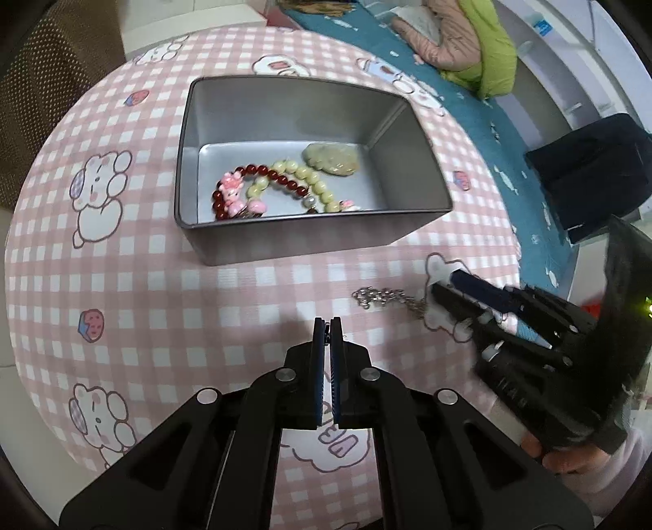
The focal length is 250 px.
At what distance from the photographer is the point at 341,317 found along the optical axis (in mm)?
165

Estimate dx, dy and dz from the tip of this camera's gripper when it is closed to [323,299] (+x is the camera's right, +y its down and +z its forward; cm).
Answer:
(-0.2, -1.0, 3.3)

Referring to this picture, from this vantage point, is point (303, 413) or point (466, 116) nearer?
point (303, 413)

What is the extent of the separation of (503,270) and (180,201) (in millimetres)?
304

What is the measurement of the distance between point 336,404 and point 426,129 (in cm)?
29.0

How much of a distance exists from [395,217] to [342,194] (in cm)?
7.3

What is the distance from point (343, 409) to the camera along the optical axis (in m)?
0.067

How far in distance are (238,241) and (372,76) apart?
0.273 m

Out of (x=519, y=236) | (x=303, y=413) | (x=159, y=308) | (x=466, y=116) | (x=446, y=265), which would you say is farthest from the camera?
(x=466, y=116)

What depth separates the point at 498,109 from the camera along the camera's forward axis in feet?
3.481

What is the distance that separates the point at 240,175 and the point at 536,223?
1.234 metres

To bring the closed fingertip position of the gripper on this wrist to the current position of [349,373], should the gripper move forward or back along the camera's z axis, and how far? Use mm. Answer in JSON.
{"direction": "back", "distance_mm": 47}

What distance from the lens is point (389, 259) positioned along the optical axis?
0.187 meters

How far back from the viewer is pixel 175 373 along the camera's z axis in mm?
122

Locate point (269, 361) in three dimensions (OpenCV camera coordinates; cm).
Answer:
(-3.5, 6.1, 14.3)

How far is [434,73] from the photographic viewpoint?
0.862m

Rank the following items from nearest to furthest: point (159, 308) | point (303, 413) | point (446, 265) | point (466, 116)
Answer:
point (303, 413) < point (159, 308) < point (446, 265) < point (466, 116)

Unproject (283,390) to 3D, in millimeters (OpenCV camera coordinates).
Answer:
(-14, 40, 71)

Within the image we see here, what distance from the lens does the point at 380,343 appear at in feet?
0.556

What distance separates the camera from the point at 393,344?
0.173 meters

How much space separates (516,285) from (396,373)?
20.3cm

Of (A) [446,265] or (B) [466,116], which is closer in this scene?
(A) [446,265]

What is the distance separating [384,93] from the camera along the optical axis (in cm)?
14.0

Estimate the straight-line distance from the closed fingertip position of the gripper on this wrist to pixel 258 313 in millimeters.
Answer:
45

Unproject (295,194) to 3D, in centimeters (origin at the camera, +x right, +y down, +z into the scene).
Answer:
(-2.2, -4.8, 17.2)

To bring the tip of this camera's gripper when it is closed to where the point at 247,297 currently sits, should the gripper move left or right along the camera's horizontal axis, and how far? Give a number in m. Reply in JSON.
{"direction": "left", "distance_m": 0.048}
